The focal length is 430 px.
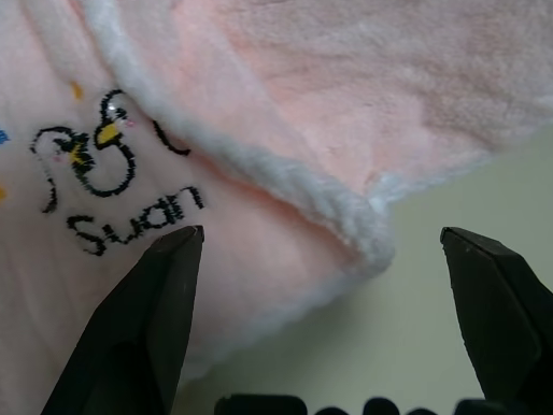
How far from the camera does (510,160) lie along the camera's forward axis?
0.20 meters

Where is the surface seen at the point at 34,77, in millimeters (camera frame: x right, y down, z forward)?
(-66, -35, 116)

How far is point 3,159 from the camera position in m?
0.11

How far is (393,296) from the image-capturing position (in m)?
0.15

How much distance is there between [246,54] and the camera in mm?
138

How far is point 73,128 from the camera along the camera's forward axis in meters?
0.12

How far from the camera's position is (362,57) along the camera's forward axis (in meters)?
0.14

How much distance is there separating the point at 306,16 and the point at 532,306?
0.341 feet

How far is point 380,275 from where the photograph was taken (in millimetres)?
148

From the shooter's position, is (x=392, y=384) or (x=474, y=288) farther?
(x=392, y=384)

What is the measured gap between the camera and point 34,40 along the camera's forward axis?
11.6 cm

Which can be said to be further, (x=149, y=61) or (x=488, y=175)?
(x=488, y=175)

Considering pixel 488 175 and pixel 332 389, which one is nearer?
pixel 332 389

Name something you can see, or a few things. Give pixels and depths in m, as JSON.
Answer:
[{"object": "logo", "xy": [100, 167], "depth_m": 0.115}]

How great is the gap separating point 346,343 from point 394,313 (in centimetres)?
2.1

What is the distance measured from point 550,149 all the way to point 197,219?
0.20m

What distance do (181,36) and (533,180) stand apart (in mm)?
179

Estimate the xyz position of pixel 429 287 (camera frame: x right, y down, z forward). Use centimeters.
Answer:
(5.7, 3.0, 15.7)
